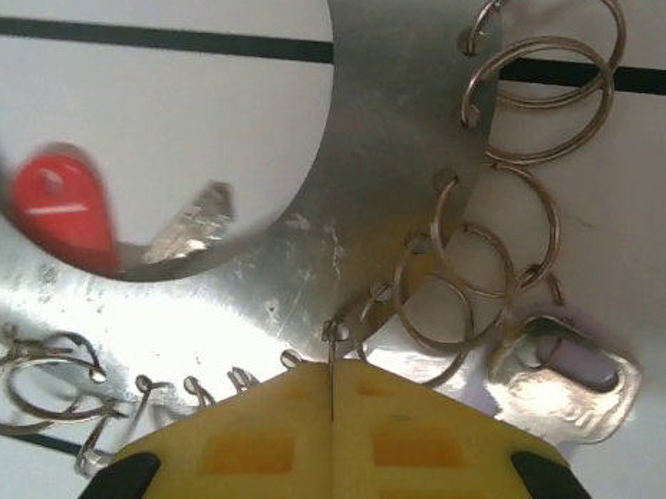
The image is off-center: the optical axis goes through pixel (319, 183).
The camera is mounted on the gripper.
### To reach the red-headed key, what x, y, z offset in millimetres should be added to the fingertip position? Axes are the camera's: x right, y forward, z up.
(-59, 29, 32)

